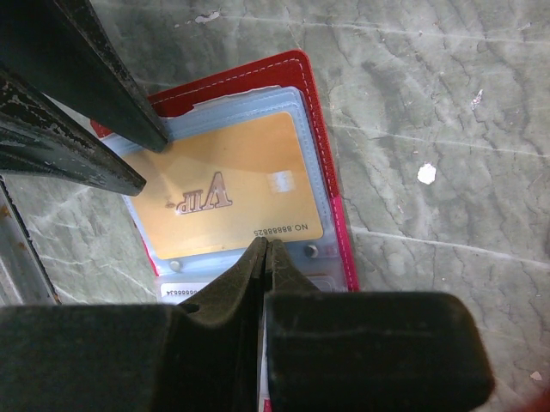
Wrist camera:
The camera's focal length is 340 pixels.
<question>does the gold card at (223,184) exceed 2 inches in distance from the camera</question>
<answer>yes</answer>
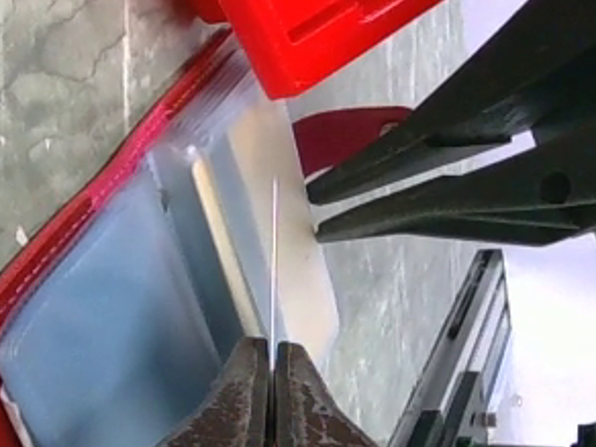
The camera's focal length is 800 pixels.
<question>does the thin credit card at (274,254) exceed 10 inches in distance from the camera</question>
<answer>no</answer>
